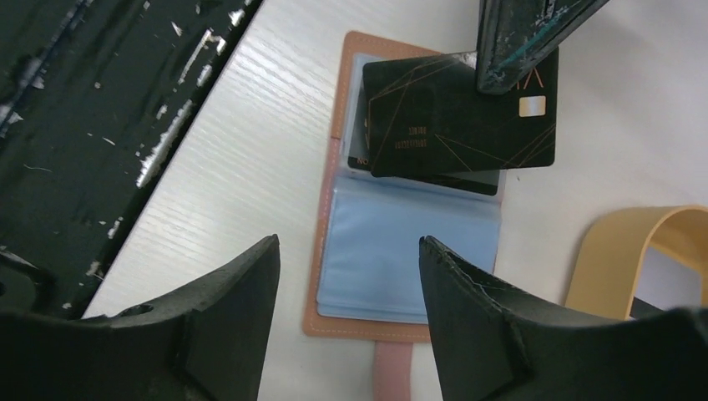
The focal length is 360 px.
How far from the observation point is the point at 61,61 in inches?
6.29

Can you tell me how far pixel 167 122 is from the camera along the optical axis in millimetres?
171

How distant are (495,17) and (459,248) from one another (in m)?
0.11

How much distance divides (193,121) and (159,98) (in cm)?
1.8

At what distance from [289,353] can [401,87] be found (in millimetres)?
142

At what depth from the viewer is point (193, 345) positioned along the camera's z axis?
6.8 centimetres

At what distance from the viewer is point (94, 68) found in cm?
16.3

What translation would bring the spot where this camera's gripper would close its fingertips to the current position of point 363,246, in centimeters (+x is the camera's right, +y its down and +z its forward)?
(0.7, 0.6, 3.2)

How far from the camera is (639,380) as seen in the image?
0.129ft

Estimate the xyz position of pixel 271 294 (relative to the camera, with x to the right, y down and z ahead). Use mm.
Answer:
(-30, 34, 133)

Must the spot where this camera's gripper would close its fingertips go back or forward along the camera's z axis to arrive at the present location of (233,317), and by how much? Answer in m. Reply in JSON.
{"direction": "back", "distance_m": 0.059}

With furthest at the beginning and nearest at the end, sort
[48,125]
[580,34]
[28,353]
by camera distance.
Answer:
1. [580,34]
2. [48,125]
3. [28,353]

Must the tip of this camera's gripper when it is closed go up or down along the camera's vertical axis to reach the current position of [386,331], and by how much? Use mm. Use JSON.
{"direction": "down", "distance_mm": 51}

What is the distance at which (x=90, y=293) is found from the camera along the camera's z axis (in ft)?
0.53

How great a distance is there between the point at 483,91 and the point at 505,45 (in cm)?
2.1

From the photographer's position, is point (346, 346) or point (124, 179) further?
point (346, 346)

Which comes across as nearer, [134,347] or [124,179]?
[134,347]

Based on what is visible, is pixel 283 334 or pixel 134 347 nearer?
pixel 134 347

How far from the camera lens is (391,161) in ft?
0.58

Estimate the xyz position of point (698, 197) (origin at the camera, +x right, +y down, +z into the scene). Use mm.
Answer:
(237, -3, 246)

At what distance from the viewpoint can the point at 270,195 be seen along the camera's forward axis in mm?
181

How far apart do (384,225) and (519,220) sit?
88 millimetres

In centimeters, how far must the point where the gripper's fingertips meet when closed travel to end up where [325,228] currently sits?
3.5

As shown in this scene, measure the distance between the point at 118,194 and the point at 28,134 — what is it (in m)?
0.04

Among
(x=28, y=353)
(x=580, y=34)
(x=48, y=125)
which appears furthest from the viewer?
(x=580, y=34)

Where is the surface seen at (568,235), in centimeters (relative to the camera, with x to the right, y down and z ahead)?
(13.3, 2.0, 22.1)

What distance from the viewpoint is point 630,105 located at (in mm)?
234
